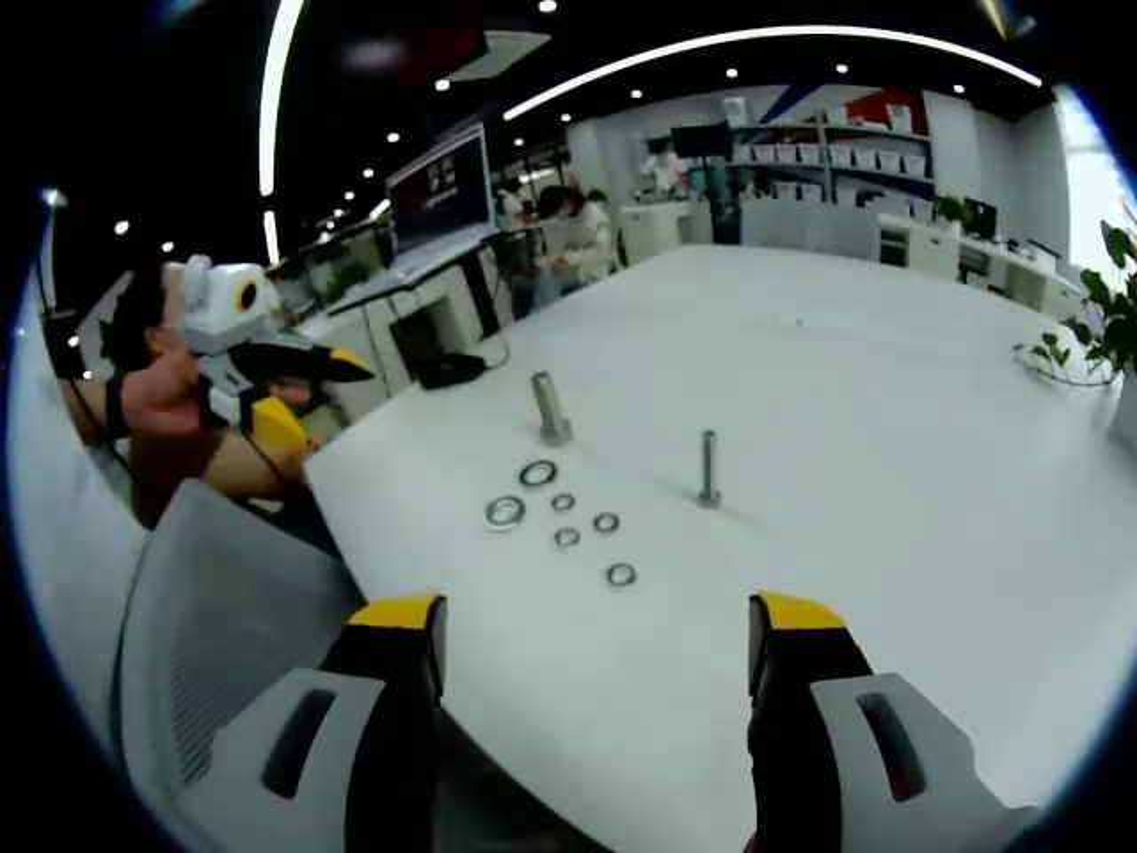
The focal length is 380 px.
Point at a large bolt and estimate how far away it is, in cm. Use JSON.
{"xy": [555, 425], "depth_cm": 34.9}
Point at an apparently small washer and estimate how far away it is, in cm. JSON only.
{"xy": [606, 523], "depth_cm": 26.6}
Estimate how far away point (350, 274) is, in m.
2.751
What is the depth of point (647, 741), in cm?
13.8
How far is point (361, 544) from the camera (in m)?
0.295
